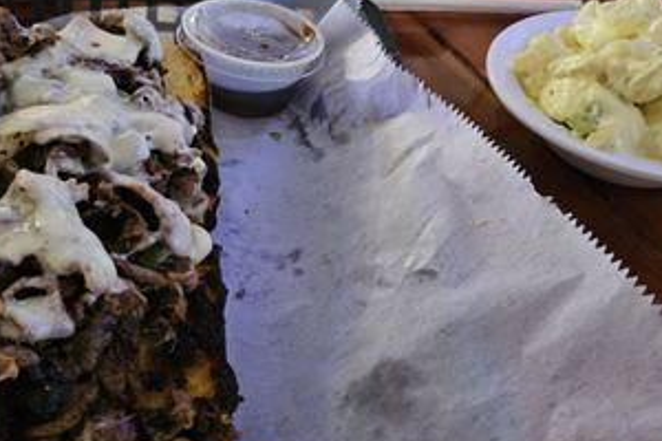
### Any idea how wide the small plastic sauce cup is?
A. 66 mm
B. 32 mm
A

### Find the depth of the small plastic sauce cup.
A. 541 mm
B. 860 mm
A

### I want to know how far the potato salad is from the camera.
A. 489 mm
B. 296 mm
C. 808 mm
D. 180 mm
A

